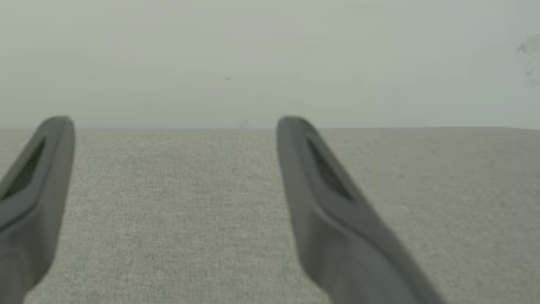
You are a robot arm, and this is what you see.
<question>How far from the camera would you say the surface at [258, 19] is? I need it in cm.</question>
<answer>63cm</answer>
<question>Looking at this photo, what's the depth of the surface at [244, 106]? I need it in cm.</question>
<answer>69cm</answer>
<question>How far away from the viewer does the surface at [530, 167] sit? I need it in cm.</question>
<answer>45cm</answer>
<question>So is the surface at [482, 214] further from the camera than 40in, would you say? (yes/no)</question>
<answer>no</answer>
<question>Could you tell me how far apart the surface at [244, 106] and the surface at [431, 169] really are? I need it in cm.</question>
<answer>31cm</answer>
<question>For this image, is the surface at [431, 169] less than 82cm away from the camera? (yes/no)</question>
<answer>yes</answer>
